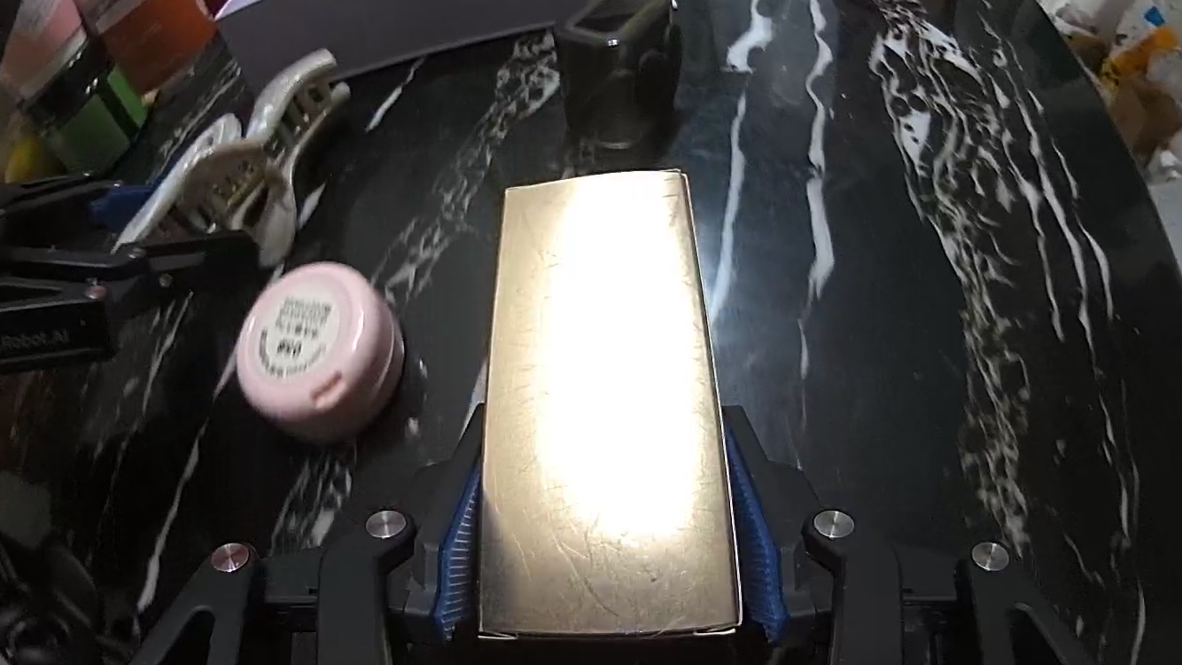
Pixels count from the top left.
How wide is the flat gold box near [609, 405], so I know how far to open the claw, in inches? 1.7 in
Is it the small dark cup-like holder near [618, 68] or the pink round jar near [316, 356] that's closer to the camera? the pink round jar
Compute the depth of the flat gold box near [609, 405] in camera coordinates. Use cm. 9.8 cm
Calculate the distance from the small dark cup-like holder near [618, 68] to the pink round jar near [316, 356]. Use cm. 12.1 cm
